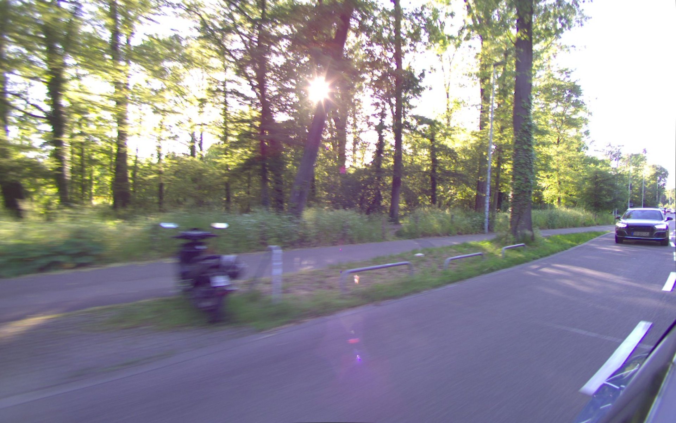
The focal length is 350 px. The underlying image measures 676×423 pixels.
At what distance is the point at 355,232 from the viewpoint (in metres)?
12.6

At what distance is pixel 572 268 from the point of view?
29.6 ft

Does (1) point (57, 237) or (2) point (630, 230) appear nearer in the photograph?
(1) point (57, 237)

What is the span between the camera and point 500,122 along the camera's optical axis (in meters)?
19.7

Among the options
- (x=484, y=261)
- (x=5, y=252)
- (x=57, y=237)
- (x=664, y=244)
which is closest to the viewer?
(x=5, y=252)

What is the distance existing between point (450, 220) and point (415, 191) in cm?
1134

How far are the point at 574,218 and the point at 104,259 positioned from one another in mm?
31892

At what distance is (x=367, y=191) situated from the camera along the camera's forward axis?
22.5 metres

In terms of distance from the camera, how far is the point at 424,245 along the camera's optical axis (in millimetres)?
11948

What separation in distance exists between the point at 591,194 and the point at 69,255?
154 ft

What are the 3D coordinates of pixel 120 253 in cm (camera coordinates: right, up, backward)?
(-489, -101, -802)

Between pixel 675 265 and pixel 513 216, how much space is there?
15.1 ft

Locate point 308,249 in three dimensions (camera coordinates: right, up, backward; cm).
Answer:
(-74, -120, -1044)

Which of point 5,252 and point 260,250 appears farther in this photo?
point 260,250

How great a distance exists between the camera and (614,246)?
1411cm

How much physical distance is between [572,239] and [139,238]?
17644mm

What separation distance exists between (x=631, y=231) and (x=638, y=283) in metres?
11.6

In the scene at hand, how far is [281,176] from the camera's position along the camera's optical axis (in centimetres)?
1831

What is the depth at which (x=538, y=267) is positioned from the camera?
9119 mm

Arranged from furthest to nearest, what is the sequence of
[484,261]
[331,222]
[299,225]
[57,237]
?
[331,222], [299,225], [484,261], [57,237]

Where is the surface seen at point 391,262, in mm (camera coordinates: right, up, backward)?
(1480, -1355, -8936)

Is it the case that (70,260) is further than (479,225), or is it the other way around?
(479,225)

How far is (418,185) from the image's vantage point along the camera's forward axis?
2565 cm
